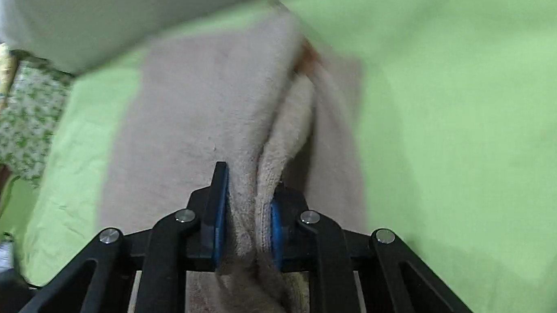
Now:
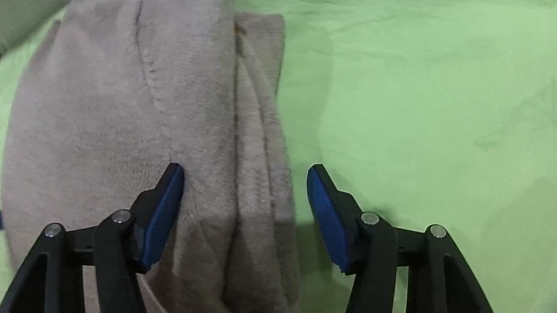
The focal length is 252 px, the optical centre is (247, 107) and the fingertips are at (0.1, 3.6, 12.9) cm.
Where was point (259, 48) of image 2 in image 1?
[341, 85]
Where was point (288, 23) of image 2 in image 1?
[367, 63]
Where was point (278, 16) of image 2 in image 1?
[358, 56]
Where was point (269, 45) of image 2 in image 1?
[350, 83]
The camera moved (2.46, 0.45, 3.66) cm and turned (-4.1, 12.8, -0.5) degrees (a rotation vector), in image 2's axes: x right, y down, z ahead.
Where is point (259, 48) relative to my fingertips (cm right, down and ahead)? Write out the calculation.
In image 1: (341, 85)
Lens distortion: too large to triangulate
Depth by eye ≈ 13.5 cm
Right of the camera = (x - centre x) × depth / focal length = (259 - 247) × 13.5 / 252 = 0.6 cm
Down from the camera = (y - centre y) × depth / focal length = (48 - 107) × 13.5 / 252 = -3.2 cm
From the fingertips = (right, down, depth) - fingertips = (0.6, -3.2, 13.5) - (0.1, 3.6, 12.9) = (0.5, -6.8, 0.6) cm
If I closed now, would that point be between the fingertips? no
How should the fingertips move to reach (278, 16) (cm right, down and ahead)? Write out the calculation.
In image 1: (358, 56)
Lens distortion: small
With the camera's turn undone = (358, 56) rotated by (4.1, -12.8, 0.5) degrees = (298, 42)
Shift in y = 42 - 16 = 26 px
Pixels from centre = 42 - 107 = -65 px
Depth = (focal length × move down - pixels from centre × move ahead) / shift = (252 × 0.45 - (-65) × 3.66) / 26 = (113.4 - (-237.9)) / 26 = 351.3 / 26 = 13.5 cm
Right of the camera ≈ 1.8 cm
Down from the camera ≈ -5.2 cm
From the fingertips = (right, down, depth) - fingertips = (1.8, -5.2, 13.5) - (0.1, 3.6, 12.9) = (1.7, -8.8, 0.6) cm
If I closed now, would that point be between the fingertips? no
